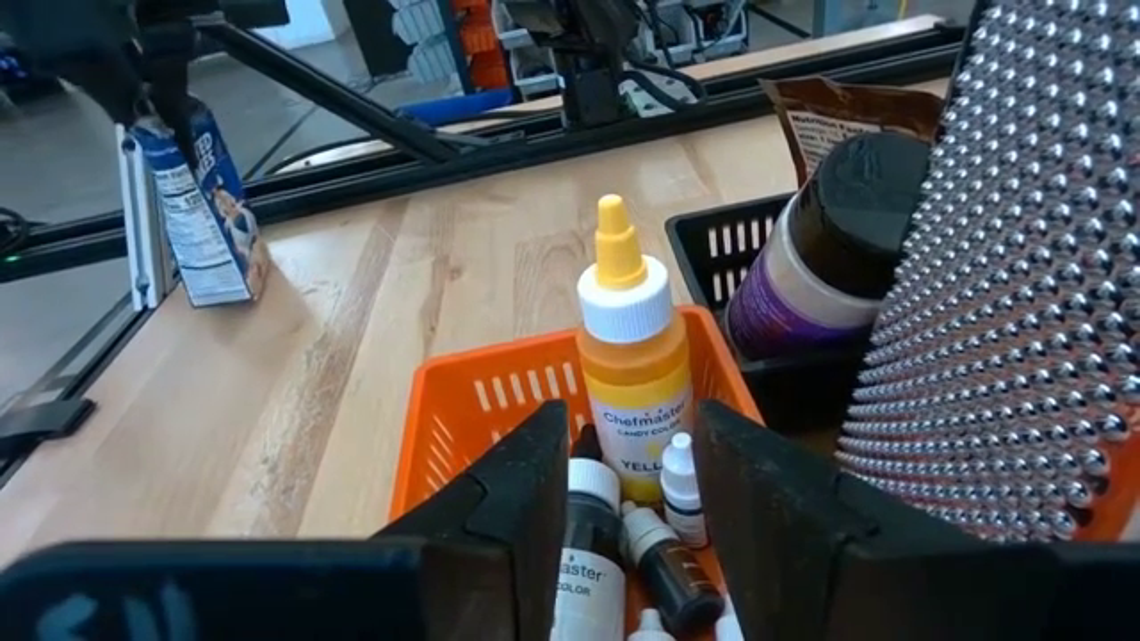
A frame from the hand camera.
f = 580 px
**What does the yellow squeeze bottle at (x=627, y=364) measure across (millimetres)? Leave out the unit.**
33

**Farther one, the dark purple-labelled jar at (x=830, y=241) or the brown packet at (x=852, y=109)?**
brown packet

